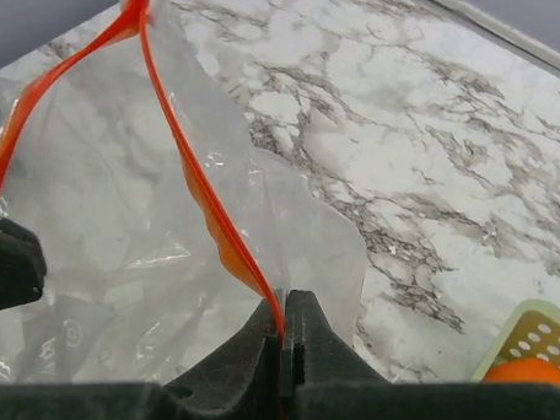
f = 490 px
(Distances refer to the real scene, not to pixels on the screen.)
Euclidean distance the spot at pixel (108, 49) to the spot at pixel (151, 264) ... 28.6 cm
the spot at pixel (166, 346) camera range ... 38.0 cm
the spot at pixel (155, 134) observed depth ... 50.0 cm
viewer distance to the spot at pixel (236, 294) ... 40.2 cm
front-most of the spot at pixel (108, 49), the spot at pixel (151, 264) ... The spot at pixel (151, 264)
camera-to-spot at pixel (219, 12) distance ... 60.3 cm
